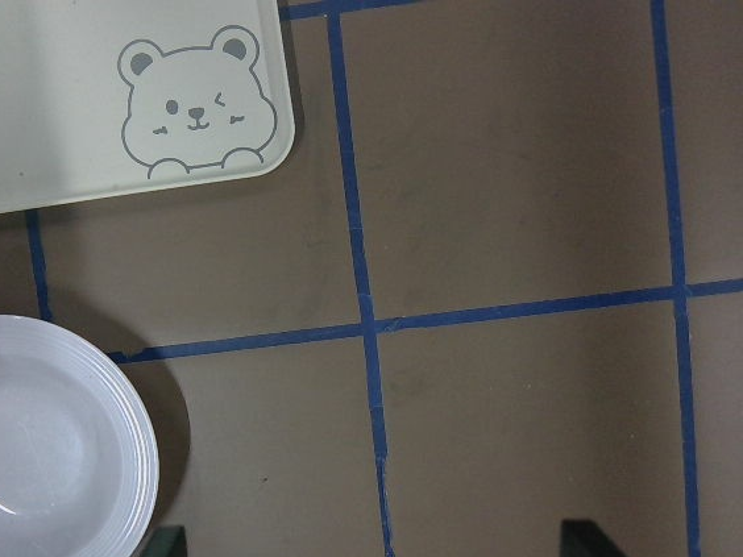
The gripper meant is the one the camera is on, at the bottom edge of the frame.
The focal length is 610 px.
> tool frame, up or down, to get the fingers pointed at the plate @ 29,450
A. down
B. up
A. down
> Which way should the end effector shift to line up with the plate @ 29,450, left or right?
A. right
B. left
B. left
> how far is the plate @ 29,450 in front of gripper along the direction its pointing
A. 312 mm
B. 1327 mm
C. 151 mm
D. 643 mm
A. 312 mm
